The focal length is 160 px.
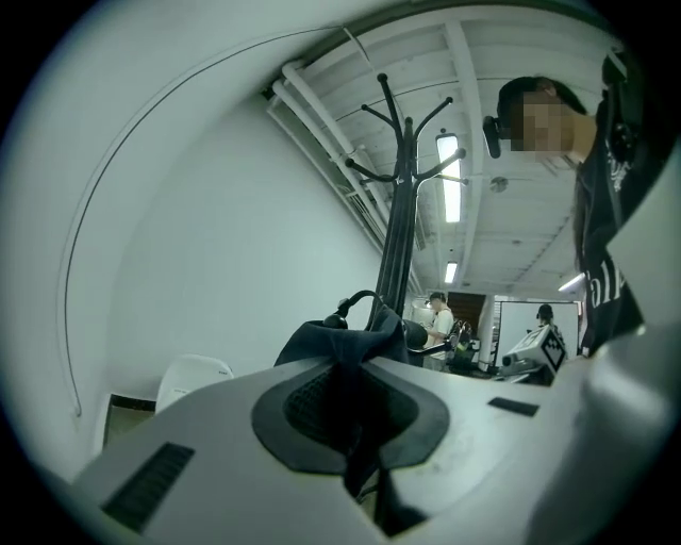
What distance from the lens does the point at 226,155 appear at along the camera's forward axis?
0.86 m

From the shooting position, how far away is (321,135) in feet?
3.93

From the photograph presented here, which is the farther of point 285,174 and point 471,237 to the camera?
point 471,237

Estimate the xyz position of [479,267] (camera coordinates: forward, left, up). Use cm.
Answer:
(291.5, -304.3, 12.4)

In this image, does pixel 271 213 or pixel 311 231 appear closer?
pixel 271 213

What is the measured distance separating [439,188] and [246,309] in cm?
225.3

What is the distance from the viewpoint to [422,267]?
4005 mm

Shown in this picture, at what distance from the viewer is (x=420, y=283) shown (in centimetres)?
467.6

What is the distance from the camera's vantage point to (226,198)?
0.92 metres

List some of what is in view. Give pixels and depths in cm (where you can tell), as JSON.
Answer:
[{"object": "person", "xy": [439, 314]}, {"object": "strip light", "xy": [452, 200], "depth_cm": 152.6}]

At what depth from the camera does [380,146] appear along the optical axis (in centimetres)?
149.1

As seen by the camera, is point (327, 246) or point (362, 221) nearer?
point (327, 246)

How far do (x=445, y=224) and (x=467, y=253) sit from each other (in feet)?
2.66

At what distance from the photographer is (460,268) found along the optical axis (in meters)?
3.19

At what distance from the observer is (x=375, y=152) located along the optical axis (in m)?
1.59

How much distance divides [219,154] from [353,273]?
1.99 meters

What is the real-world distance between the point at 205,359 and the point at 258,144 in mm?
1607

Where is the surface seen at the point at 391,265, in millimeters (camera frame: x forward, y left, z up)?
(249, -78, 12)
